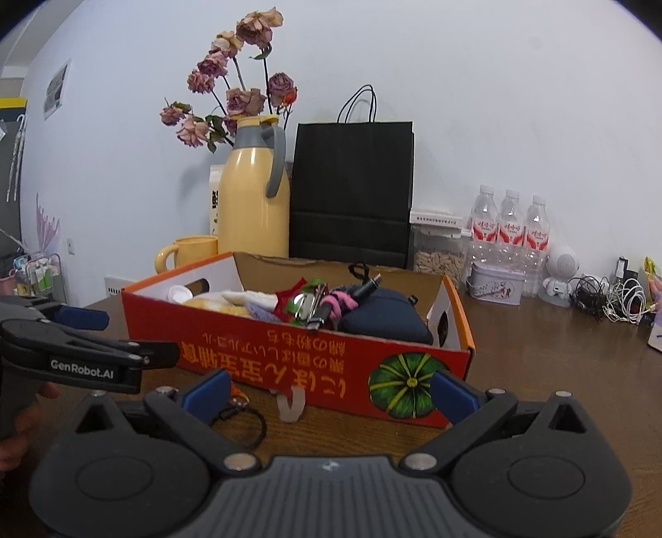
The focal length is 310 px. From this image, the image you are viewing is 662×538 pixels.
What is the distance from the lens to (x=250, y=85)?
2.254 feet

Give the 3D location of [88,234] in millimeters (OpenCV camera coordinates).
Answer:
(-1142, -300, 1085)

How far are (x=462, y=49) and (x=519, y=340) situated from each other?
0.669 meters

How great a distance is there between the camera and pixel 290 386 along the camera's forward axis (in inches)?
9.34

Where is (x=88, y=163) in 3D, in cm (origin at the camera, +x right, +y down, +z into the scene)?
(-111.6, -62.0, 97.6)

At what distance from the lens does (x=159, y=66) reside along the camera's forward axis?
2.437 feet

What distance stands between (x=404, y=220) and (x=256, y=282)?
11.86 inches

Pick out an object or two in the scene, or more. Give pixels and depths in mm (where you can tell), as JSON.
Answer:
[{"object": "dark blue pouch", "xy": [385, 315], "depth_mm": 238}, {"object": "red cardboard box", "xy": [290, 364], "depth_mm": 229}, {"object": "translucent hook", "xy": [295, 407], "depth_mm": 211}, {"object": "black ring", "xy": [242, 428]}]

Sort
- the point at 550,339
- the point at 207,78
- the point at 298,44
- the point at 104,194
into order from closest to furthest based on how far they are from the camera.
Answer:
the point at 550,339 → the point at 207,78 → the point at 298,44 → the point at 104,194

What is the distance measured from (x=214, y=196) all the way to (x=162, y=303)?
442mm

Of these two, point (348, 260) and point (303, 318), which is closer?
point (303, 318)

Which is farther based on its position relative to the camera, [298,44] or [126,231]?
[126,231]

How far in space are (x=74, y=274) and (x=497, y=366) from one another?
1818mm

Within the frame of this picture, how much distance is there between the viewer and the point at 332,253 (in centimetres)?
63.8

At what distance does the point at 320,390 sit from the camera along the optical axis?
230 mm

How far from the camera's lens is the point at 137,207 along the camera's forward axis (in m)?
0.935

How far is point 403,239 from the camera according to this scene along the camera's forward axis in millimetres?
582

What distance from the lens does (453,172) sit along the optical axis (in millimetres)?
616
